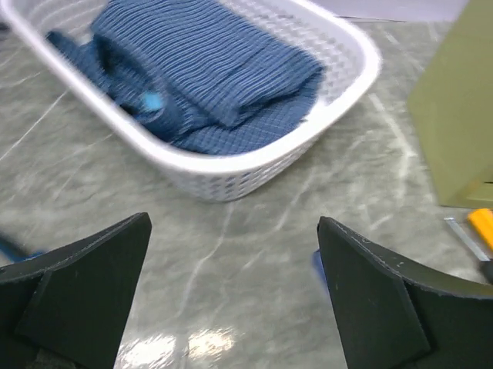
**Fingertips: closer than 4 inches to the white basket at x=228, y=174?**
yep

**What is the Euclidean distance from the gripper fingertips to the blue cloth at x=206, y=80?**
7.8 inches

